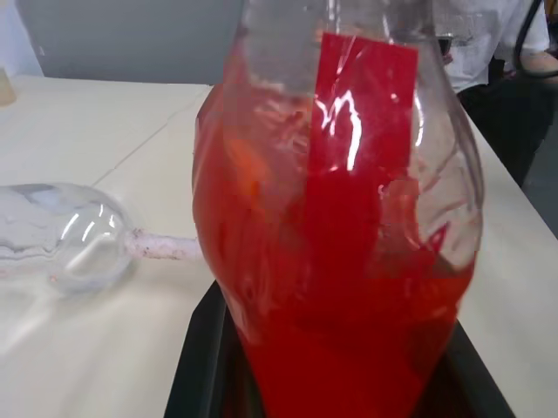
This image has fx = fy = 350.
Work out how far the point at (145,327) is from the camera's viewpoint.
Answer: Its depth is about 20.3 cm.
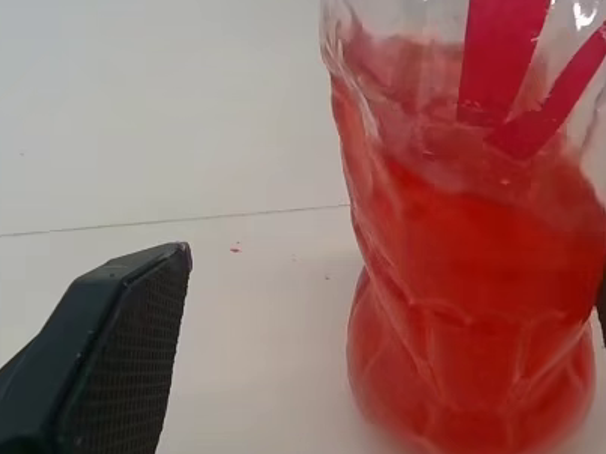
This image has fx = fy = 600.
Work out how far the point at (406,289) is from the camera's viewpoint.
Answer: Its depth is about 9.4 cm.
